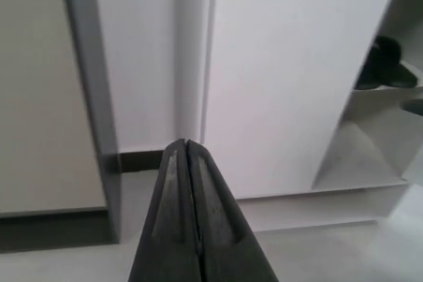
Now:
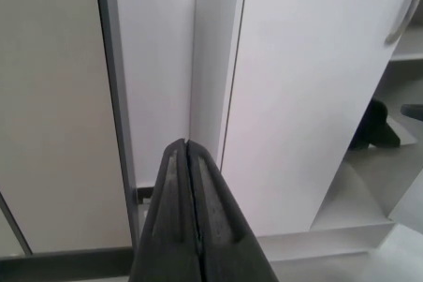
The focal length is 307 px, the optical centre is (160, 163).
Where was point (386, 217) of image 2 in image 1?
[400, 177]
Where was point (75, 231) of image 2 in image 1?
[37, 185]
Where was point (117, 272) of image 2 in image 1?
[92, 240]
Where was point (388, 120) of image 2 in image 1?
[402, 62]
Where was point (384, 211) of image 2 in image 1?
[396, 170]
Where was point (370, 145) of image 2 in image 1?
[381, 86]
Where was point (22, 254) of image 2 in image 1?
out of view
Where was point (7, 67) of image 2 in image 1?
out of view
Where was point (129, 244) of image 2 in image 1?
[103, 205]
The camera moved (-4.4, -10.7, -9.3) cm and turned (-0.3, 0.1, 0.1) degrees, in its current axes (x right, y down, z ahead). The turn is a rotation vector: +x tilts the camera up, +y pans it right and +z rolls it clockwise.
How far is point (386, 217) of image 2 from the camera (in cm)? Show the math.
Same point in image 1: (400, 177)
Lens distortion: too large to triangulate
Estimated depth ≈ 74.8 cm
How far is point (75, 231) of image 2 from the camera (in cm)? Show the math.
Same point in image 1: (37, 185)
Lens distortion: small
Without the rotation = (37, 185) rotated by (0.3, -0.1, -0.1) degrees = (36, 184)
Parallax in y = 184 - 231 = -47 px
Pixels from centre = 184 - 163 = 21 px
Depth = (focal length × move down - pixels from centre × move ahead) / parallax = (307 × (-10.7) - 21 × (-9.3)) / (-47) = (-3284.9 - (-195.3)) / (-47) = -3089.6 / (-47) = 65.7 cm
